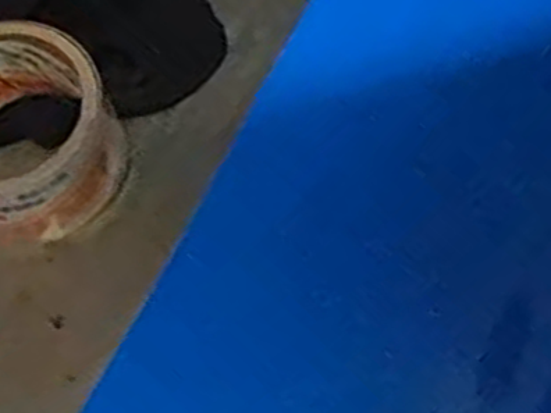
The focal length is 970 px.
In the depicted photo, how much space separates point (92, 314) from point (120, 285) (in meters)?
0.02

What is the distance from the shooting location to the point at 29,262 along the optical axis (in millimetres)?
447

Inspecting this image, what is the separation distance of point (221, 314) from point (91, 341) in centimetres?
6.9

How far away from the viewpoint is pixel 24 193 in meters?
0.42

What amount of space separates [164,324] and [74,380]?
4.9cm

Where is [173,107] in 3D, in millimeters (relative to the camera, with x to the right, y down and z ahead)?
(-51, -49, 487)

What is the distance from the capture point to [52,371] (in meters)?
0.42

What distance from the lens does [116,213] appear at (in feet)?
1.50

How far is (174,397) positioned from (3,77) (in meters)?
0.17

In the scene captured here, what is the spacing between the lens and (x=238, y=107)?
48.3 centimetres

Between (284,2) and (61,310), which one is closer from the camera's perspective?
(61,310)

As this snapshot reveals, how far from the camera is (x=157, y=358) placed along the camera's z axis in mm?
437

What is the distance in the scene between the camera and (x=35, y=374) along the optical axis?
16.37 inches

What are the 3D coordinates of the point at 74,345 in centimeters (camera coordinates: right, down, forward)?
(-8.8, 6.1, 42.5)

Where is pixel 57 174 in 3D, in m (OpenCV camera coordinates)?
(-0.093, -0.013, 0.419)

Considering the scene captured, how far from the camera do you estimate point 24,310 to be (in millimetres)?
435

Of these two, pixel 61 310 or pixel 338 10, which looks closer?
pixel 61 310

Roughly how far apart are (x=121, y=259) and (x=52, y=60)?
0.10 meters

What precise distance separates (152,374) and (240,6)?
211mm

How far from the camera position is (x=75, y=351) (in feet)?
1.39

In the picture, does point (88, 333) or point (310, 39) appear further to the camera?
point (310, 39)
